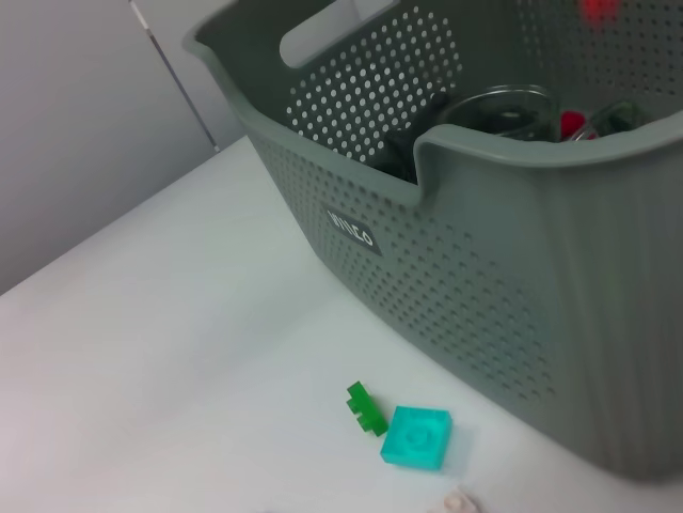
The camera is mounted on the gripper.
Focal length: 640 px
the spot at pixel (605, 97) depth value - 0.50 m
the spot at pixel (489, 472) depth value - 0.33 m
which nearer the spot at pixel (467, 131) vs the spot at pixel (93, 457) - the spot at pixel (467, 131)
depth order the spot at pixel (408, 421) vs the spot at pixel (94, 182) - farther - the spot at pixel (94, 182)
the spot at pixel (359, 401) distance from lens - 0.38 m
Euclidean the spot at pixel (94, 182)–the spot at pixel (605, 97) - 0.60 m
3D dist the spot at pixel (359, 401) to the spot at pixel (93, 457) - 0.20 m
